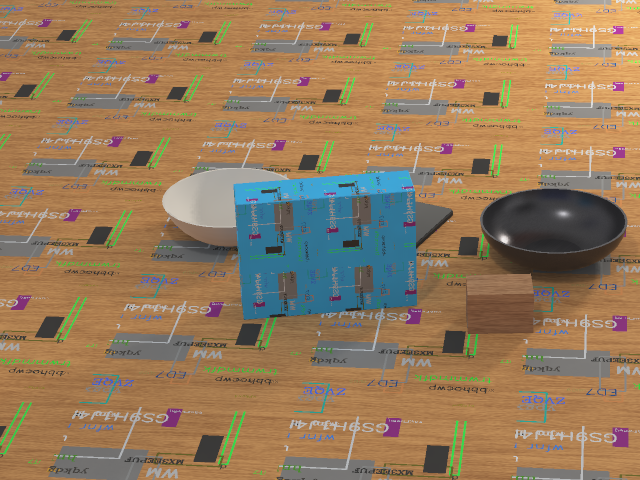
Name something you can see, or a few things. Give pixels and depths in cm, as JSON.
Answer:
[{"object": "box", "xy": [326, 244], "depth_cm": 226.1}, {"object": "block", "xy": [499, 303], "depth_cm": 222.4}]

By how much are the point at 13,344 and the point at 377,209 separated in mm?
480

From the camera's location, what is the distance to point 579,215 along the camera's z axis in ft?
8.097

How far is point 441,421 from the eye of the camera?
2.073 metres

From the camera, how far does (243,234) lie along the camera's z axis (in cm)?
224.4

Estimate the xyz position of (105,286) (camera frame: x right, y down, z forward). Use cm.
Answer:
(-28.0, 6.1, 239.3)

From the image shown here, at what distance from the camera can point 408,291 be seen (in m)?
2.302

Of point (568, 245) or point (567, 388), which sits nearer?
point (567, 388)

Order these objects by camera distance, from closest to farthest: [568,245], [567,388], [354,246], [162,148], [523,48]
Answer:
1. [567,388]
2. [354,246]
3. [568,245]
4. [162,148]
5. [523,48]

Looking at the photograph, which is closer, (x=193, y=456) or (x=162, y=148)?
(x=193, y=456)

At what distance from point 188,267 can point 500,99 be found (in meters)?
0.703

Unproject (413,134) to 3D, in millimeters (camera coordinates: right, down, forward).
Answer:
(142, -161, 2788)

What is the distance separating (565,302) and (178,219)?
1.723 ft

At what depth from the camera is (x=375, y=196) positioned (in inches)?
88.11

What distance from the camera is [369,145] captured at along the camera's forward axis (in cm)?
275.8

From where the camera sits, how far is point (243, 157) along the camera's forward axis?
107.78 inches

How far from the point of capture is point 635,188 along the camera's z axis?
2589 millimetres

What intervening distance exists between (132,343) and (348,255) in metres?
0.288
